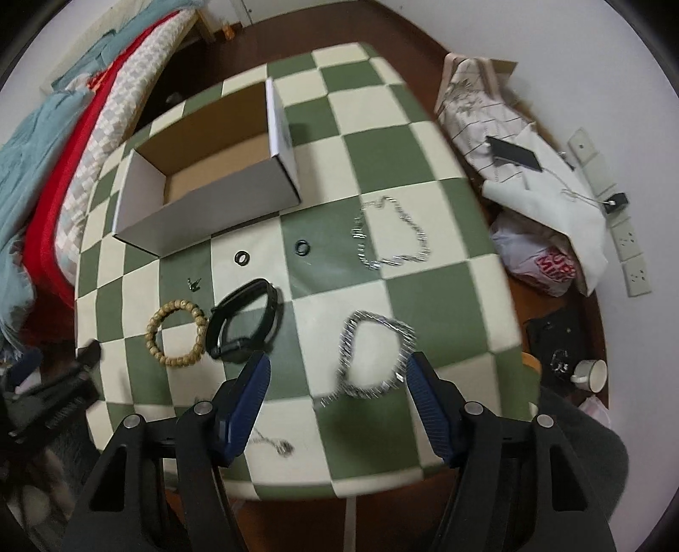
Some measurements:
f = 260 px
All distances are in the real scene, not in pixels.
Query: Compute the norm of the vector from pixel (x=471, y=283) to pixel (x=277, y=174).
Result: 18 centimeters
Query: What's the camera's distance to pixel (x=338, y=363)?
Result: 20 centimeters
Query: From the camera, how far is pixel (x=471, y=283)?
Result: 20 centimeters
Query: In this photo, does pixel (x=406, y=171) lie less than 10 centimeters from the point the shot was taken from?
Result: no
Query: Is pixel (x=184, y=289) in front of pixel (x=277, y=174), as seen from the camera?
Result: no
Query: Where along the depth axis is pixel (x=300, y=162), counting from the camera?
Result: 24 centimeters
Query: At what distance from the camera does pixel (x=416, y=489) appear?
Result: 53 centimeters
